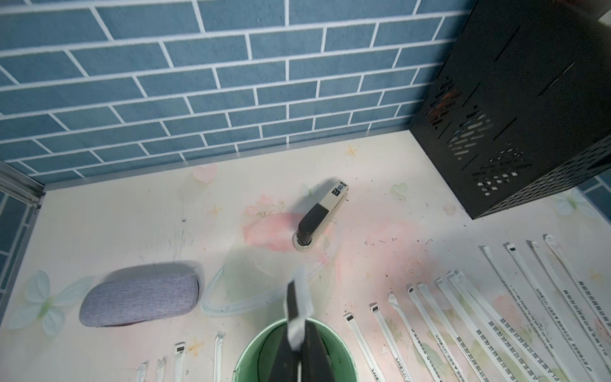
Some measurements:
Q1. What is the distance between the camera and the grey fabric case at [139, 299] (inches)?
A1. That's 12.2 in.

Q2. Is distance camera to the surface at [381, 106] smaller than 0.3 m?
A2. no

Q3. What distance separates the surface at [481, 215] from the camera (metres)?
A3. Approximately 0.414 m.

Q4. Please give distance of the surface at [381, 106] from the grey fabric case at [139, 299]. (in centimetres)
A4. I get 57.6 cm.

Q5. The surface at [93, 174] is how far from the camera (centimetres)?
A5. Around 46.8 cm.

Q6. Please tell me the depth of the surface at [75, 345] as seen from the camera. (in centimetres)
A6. I'd estimate 31.3 cm.

